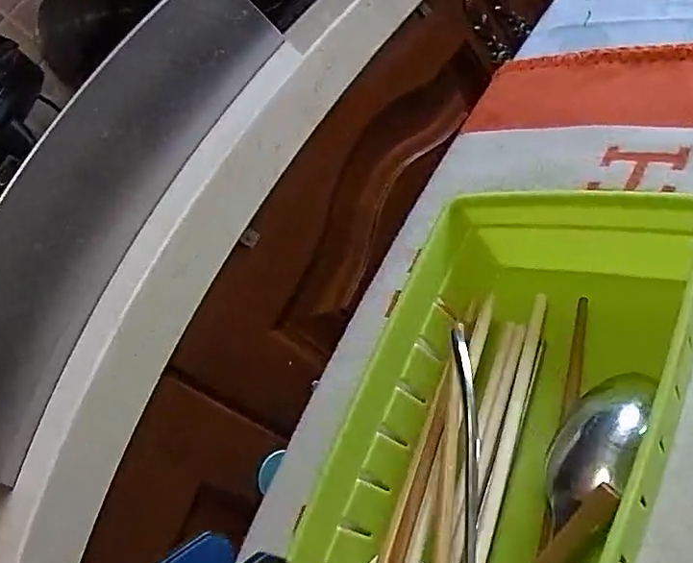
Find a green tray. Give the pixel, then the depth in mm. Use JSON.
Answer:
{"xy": [579, 207], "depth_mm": 223}

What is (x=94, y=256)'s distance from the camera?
340 mm

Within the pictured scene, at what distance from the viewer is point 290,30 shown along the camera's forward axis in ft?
1.414

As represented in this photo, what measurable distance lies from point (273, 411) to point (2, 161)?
306 millimetres

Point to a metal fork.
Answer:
(467,407)

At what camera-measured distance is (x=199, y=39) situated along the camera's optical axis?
0.372 meters

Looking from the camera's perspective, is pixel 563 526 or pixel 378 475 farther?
pixel 378 475

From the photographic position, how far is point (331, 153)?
40.3 cm

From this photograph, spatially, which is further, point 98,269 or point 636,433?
point 98,269

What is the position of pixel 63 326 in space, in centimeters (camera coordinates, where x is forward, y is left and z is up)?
(32.9, 17.1, -1.6)

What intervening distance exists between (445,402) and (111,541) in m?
0.224

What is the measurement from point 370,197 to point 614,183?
0.673ft

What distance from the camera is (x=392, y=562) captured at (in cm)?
20.0

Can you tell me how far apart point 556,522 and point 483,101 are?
0.295m

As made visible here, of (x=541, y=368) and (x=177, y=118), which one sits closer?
(x=541, y=368)

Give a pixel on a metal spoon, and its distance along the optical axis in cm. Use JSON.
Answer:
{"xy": [603, 423], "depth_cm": 18.9}

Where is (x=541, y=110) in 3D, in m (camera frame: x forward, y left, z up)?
(0.342, -0.113, 0.112)

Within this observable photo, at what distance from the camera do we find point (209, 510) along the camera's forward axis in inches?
14.17

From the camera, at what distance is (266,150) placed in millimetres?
348

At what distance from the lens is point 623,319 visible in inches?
8.71
